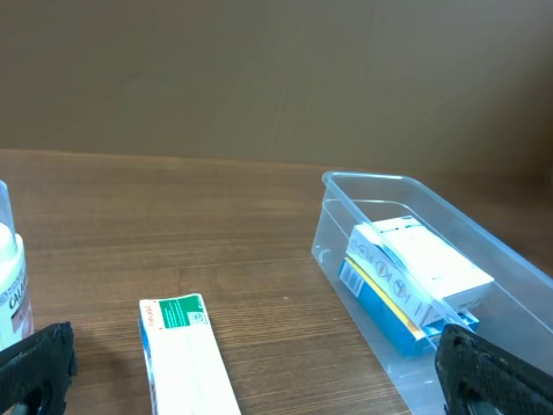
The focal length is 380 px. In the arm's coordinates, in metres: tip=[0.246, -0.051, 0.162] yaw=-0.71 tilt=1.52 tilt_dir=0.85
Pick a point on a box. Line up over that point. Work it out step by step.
Box: pixel (449, 279)
Going straight down, the gripper lands: below the image
Error right in the image ≈ 0.181 m
Error up in the image ≈ 0.187 m
Image right, in the arm's axes = (cos(yaw), sin(yaw)) = (cos(-0.71), sin(-0.71)) = (0.758, -0.652)
Image up, in the arm's axes = (-sin(yaw), cos(yaw)) = (0.652, 0.758)
Move = error right × image right + error up × image up = 0.181 × (0.758, -0.652) + 0.187 × (0.652, 0.758) = (0.259, 0.024) m
Target = tip + move = (0.246, -0.051) + (0.259, 0.024) = (0.505, -0.027) m
Distance to move = √(0.259² + 0.024²) = 0.260 m
Lined up before moving (within 0.02 m)? 0.260 ≥ 0.02, so no
